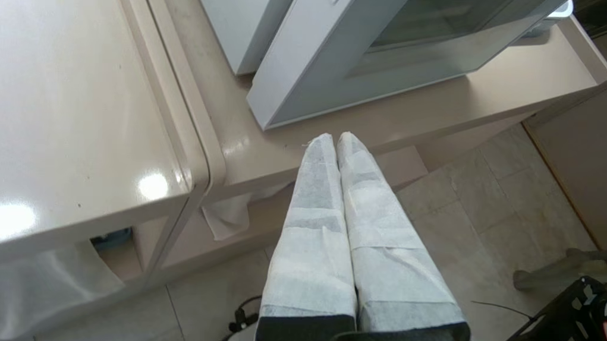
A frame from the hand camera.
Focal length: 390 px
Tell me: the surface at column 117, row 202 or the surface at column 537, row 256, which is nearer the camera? the surface at column 117, row 202
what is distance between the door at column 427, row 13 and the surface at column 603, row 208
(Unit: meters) around 2.21 meters
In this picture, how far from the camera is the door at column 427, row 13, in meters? around 0.31 meters
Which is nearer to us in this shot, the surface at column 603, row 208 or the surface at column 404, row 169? the surface at column 404, row 169
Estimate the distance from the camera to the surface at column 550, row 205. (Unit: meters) around 2.08 meters
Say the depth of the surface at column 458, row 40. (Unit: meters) around 0.41 meters
